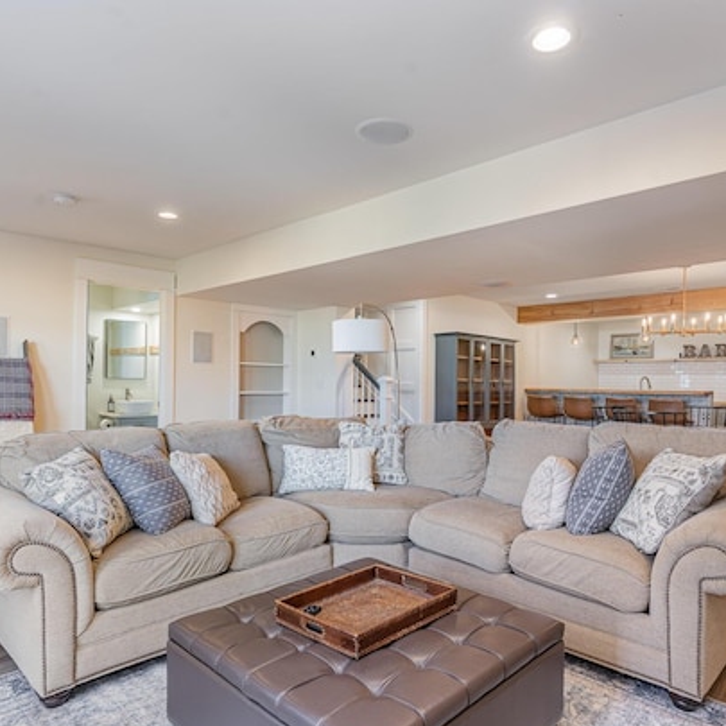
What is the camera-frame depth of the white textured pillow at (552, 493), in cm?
265.8
